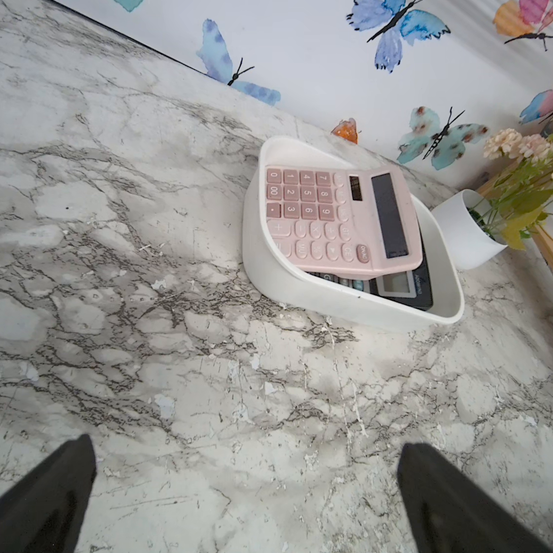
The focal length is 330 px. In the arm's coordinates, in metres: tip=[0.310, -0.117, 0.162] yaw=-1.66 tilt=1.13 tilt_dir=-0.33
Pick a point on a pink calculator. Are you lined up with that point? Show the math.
Pink calculator: pixel (341, 215)
Spot straight below the gripper: (138, 487)
Offset right in the picture ≈ 0.127 m
Offset up in the picture ≈ 0.191 m
Picture right, in the arm's axes = (cos(yaw), sin(yaw)) = (cos(-1.66), sin(-1.66)) = (-0.089, -0.996)
Picture up, in the arm's axes = (-sin(yaw), cos(yaw)) = (0.996, -0.089)
Move = offset right × picture right + offset up × picture up = 0.127 × (-0.089, -0.996) + 0.191 × (0.996, -0.089) = (0.179, -0.143) m
Target = tip + move = (0.310, -0.117) + (0.179, -0.143) = (0.489, -0.260) m
Length of the move = √(0.179² + (-0.143)²) = 0.229 m
Lined up (within 0.02 m)? 0.229 ≥ 0.02, so no
